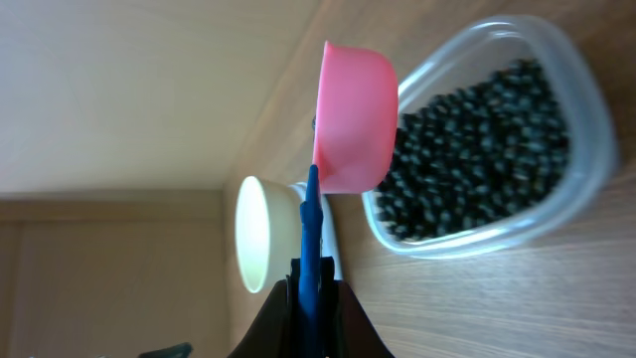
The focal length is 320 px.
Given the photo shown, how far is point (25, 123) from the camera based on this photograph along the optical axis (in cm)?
69.0

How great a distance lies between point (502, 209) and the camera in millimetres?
193

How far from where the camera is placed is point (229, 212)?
111.8cm

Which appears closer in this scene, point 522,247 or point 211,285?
point 522,247

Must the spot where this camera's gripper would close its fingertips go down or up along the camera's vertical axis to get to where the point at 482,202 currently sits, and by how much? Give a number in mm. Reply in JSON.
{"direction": "up", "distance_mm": 20}

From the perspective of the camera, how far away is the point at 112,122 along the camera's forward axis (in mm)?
733

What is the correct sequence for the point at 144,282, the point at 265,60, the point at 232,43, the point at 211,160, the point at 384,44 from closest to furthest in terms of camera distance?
1. the point at 384,44
2. the point at 232,43
3. the point at 265,60
4. the point at 211,160
5. the point at 144,282

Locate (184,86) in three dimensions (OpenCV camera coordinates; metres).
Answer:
(-0.264, -0.187, 0.649)

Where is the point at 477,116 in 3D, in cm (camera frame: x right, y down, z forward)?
(10.7, -4.0, 21.1)

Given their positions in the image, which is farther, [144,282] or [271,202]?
[144,282]

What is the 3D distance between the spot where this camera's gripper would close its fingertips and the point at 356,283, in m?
0.33

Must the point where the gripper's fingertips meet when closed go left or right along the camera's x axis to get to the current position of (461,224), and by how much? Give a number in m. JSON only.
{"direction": "right", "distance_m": 0.095}

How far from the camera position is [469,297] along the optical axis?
26.0 centimetres

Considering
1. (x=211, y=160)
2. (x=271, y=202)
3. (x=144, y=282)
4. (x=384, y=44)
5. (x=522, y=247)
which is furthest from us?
(x=144, y=282)

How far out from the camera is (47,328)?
3.107 ft

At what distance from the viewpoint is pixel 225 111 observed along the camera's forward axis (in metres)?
0.76

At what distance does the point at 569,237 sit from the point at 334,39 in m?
0.38

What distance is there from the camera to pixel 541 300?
0.21 metres

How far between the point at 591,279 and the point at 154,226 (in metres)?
1.19

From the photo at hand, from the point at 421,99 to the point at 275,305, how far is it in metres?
0.20

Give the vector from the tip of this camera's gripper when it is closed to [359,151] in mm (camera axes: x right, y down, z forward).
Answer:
(19, -46, 44)

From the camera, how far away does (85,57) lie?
540mm

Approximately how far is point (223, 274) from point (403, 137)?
106.6 cm

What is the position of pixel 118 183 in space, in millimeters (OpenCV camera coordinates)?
(-646, 17, 1056)

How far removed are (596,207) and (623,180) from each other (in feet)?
0.06

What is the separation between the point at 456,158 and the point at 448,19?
0.14 meters

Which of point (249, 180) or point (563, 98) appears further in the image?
point (249, 180)
